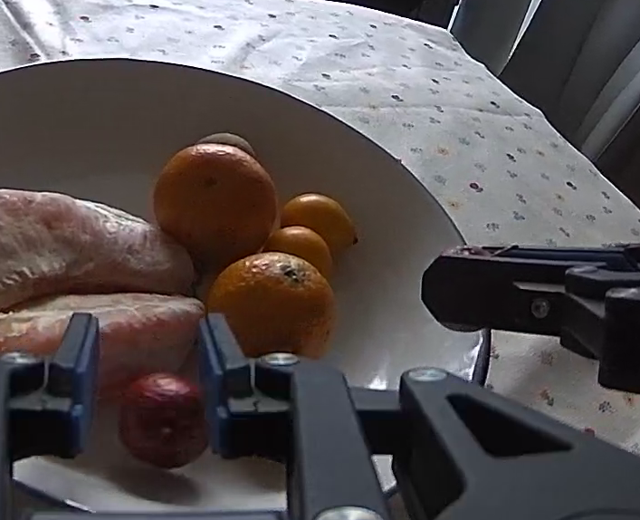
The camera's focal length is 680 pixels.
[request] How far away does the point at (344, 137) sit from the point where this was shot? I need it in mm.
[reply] 278 mm
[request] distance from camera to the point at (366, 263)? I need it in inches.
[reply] 10.1 in
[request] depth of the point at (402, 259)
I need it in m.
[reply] 0.252 m
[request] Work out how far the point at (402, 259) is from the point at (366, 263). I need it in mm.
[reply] 14 mm
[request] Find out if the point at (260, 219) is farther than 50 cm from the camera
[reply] no
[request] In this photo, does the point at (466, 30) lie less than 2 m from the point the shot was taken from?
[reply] yes
